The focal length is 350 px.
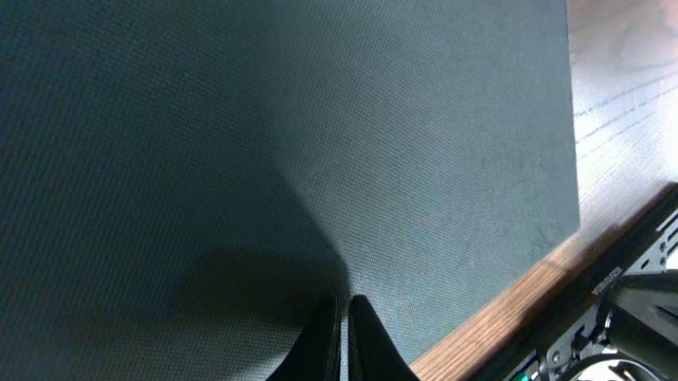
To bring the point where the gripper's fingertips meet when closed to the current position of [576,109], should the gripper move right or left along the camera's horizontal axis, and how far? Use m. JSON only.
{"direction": "right", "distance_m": 0.196}

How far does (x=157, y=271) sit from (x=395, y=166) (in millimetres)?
73

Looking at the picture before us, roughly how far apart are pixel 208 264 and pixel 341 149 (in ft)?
0.155

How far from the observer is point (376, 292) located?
0.352 ft

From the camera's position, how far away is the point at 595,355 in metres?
0.325

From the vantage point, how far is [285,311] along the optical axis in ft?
0.306

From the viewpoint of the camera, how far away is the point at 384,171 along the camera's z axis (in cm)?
10.9

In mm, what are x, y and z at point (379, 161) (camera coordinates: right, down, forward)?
(12, -9, 107)

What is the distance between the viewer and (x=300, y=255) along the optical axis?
0.311 feet

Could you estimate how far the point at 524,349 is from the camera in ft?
0.957

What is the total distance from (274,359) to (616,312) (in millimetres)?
342

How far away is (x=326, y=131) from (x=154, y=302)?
61mm

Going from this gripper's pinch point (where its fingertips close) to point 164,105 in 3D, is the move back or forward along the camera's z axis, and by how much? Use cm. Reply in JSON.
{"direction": "back", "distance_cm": 1.9}

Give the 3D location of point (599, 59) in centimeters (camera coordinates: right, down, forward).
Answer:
(21.5, -11.0, 28.5)

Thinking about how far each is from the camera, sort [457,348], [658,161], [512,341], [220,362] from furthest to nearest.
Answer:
[658,161] > [512,341] > [457,348] > [220,362]

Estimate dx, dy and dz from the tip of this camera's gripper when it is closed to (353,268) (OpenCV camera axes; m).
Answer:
(0.004, -0.011, 0.008)

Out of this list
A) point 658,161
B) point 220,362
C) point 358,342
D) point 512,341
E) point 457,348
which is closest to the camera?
point 358,342

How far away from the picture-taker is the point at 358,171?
0.104 meters

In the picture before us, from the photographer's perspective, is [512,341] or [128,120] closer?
[128,120]

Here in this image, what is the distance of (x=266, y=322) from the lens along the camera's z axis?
0.091 metres

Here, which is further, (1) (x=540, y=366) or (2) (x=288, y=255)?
(1) (x=540, y=366)

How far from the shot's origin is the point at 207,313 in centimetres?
8.4

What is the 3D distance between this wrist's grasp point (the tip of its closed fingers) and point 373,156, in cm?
4.7

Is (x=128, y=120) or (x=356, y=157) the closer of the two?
(x=128, y=120)

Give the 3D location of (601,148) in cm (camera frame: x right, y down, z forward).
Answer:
(23.9, -3.9, 31.4)

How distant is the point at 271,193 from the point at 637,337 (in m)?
0.357

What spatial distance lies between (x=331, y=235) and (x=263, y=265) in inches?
0.83
